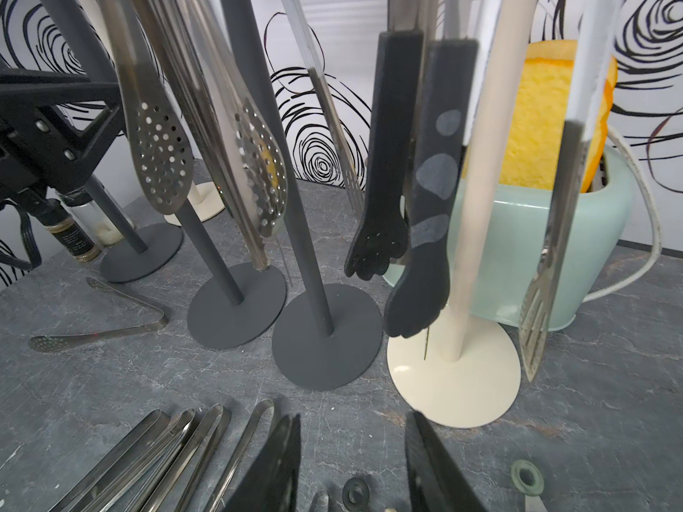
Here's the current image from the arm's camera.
point x=196, y=112 depth: 15.7 cm
camera depth of point x=533, y=347: 17.7 cm
depth reading for point x=418, y=443: 7.8 cm
